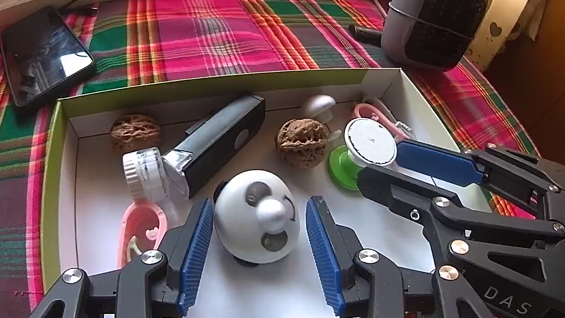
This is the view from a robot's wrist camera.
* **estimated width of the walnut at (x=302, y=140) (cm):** 3.0
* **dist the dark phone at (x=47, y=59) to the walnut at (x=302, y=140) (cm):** 21.5
